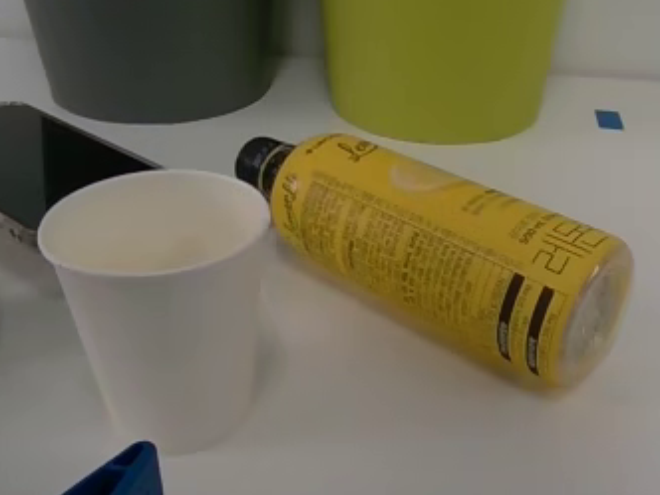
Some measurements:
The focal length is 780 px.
In image terms, the vertical direction the black smartphone must move to reach the yellow-labelled plastic bottle is down.
The horizontal direction the yellow-labelled plastic bottle must move in the image to reach the black smartphone is left.
